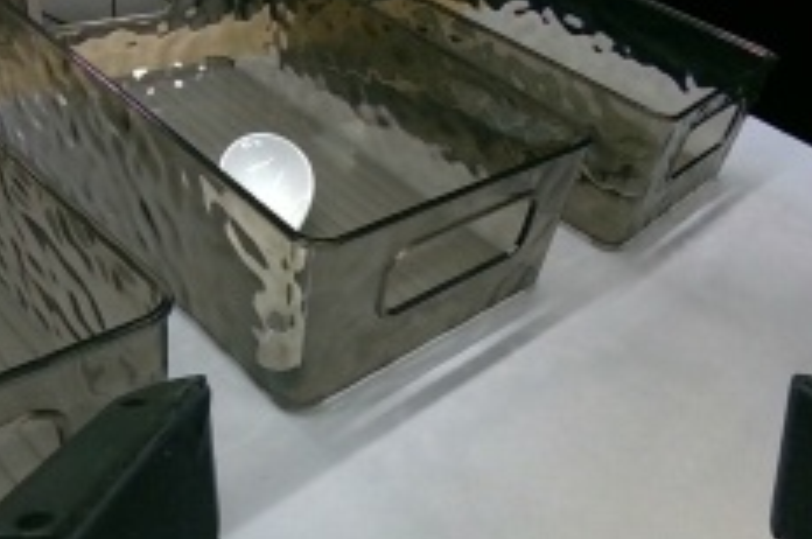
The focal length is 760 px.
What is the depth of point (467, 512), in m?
0.26
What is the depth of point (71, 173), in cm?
31.8
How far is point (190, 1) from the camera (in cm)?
42.6
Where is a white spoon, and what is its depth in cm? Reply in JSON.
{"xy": [264, 162], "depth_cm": 34.7}
